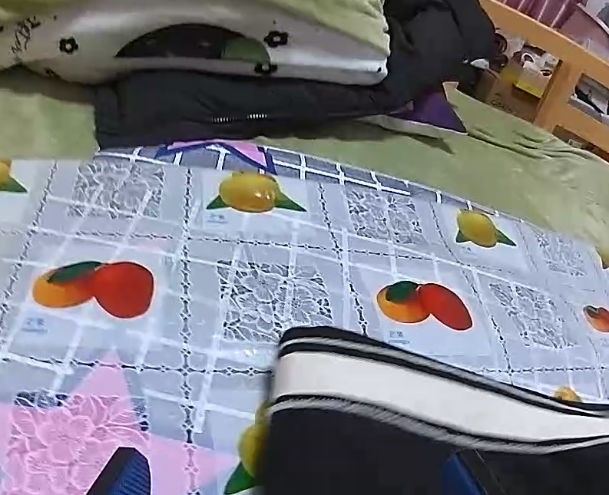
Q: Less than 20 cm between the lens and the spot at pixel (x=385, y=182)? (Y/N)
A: N
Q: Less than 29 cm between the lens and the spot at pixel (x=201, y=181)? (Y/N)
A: N
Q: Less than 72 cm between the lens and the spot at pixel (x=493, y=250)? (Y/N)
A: Y
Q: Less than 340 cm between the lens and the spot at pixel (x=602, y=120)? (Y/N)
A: Y
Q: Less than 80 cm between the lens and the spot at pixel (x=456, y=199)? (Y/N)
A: Y
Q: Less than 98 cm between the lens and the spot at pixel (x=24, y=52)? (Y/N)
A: Y
